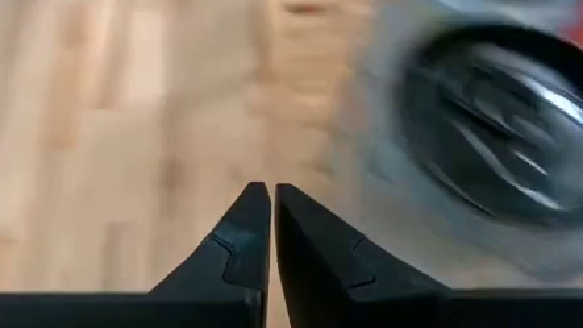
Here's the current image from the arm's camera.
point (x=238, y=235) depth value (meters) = 0.076
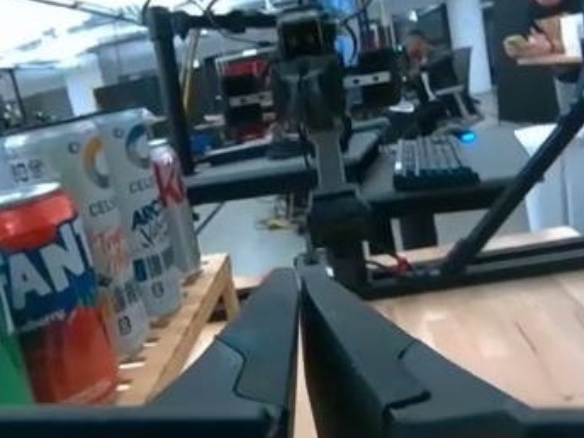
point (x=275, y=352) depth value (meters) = 0.071
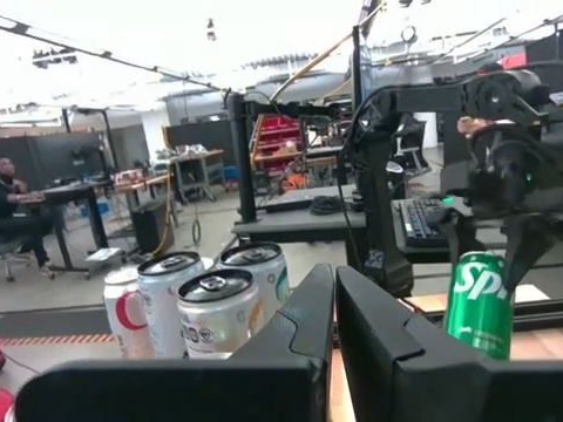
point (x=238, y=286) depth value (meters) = 0.261
